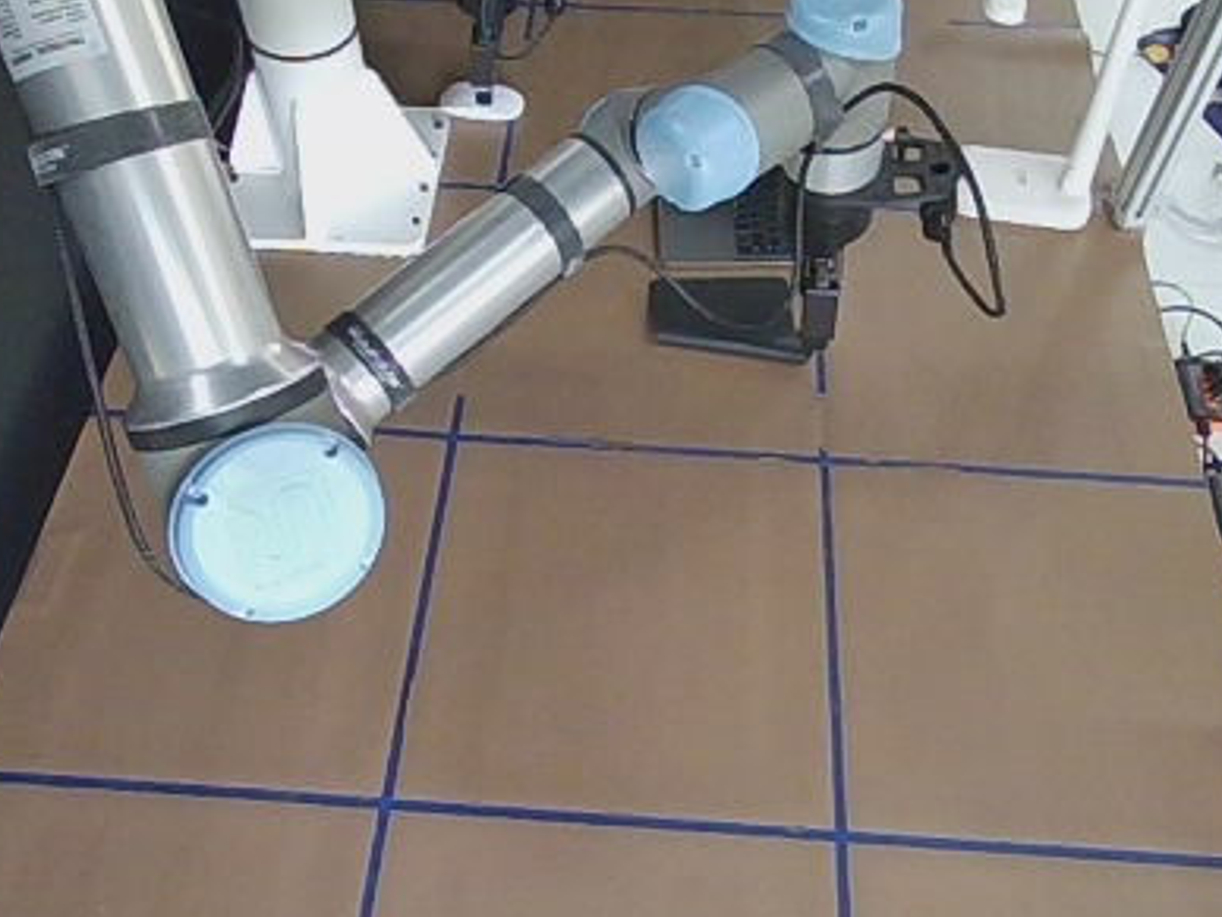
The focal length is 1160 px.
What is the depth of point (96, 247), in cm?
61.2
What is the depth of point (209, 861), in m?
0.99
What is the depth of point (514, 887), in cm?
98.2
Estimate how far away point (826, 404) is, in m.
1.28
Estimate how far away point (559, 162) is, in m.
0.85
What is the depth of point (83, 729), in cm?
106.5
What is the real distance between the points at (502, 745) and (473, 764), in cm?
3.1
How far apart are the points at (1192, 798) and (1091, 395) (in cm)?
45.9
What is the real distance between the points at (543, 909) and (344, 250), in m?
0.82
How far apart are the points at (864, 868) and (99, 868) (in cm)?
65.2
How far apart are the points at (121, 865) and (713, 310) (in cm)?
83.9
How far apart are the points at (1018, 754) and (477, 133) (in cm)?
101.6
